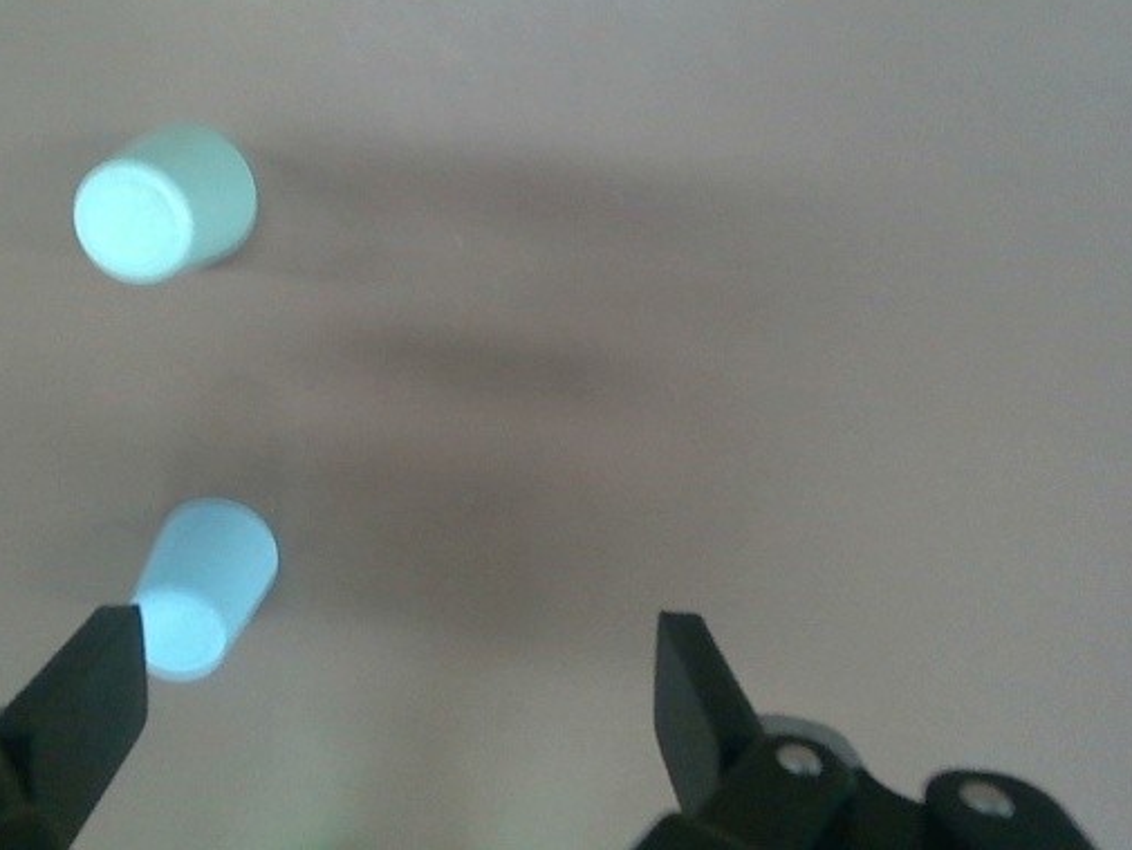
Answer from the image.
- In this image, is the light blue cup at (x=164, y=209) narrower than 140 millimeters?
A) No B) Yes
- B)
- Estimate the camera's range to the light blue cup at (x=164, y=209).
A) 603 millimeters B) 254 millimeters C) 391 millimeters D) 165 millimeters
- C)
